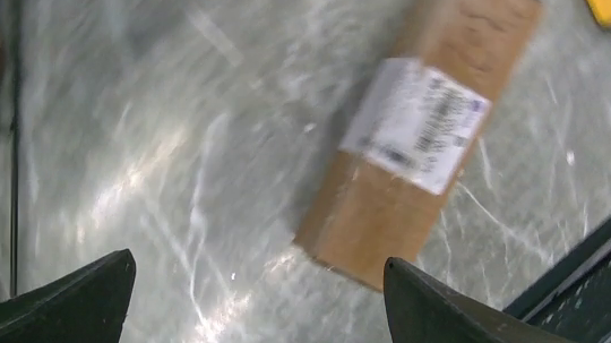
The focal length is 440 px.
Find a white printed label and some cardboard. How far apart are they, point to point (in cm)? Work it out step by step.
White printed label: pixel (418, 130), depth ≈ 30.9 cm
Cardboard: pixel (471, 25), depth ≈ 30.0 cm
Difference across the image ≈ 7.8 cm
Depth difference = 30.9 - 30.0 = 0.9 cm
Straight-line distance = sqrt(difference across the image^2 + depth difference^2) = sqrt(7.8^2 + 0.9^2) = 7.9 cm
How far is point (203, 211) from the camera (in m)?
0.37
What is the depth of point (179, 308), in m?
0.39
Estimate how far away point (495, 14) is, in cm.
30.0
